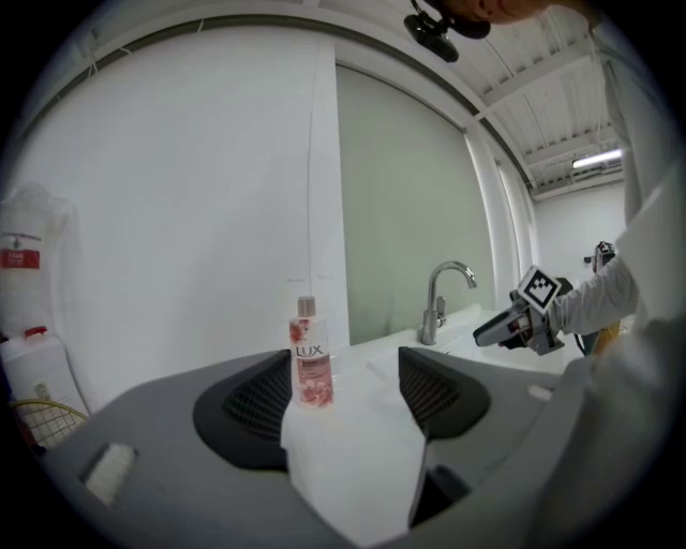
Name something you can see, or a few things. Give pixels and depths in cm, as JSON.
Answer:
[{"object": "tap", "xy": [438, 306], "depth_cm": 49.8}, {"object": "pink bottle", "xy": [309, 364], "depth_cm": 25.2}]

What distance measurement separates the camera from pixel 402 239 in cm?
69.8

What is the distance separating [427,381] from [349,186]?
685 mm

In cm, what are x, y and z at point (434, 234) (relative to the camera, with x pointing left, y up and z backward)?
(-47.9, 20.8, -79.1)

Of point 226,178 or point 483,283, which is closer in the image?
point 226,178

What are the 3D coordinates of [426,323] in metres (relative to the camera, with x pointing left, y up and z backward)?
(-0.254, -0.159, -0.467)

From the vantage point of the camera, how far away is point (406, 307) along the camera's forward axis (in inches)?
27.05

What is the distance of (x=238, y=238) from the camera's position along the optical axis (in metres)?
0.328

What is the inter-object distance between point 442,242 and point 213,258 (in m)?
0.985

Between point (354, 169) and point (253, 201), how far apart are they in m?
0.470

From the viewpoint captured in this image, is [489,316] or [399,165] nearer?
[489,316]

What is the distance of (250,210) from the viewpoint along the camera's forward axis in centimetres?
33.9

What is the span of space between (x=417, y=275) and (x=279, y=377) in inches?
29.57

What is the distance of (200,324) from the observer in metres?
0.286

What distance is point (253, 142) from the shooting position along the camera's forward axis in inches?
13.29

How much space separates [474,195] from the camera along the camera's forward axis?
41.40 inches

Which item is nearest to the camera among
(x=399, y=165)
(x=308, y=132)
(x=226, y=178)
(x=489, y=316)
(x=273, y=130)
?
(x=226, y=178)

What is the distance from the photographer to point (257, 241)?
34.5 centimetres
